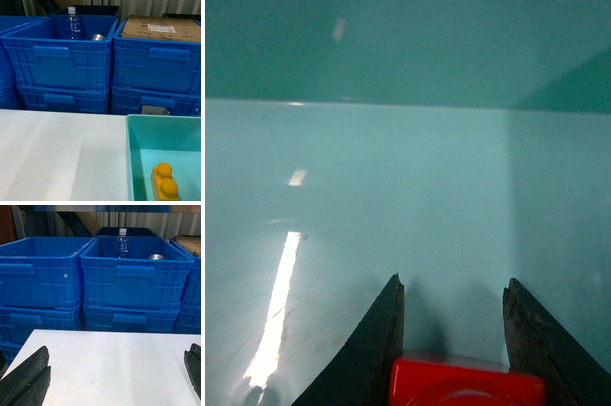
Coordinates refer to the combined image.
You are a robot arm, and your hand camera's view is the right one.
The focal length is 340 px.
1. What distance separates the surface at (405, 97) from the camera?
About 5.1 in.
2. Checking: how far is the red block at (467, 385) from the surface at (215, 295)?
That's roughly 3.5 in.
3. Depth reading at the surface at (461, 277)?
About 4.4 in from the camera.
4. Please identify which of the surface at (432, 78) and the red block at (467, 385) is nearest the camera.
The red block at (467, 385), by the look of it.
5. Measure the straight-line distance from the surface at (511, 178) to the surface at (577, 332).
roughly 2.2 in
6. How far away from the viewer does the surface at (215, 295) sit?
Its depth is about 4.5 in.
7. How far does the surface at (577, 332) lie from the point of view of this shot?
The depth is 4.1 in.
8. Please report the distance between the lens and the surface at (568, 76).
Approximately 4.6 in.
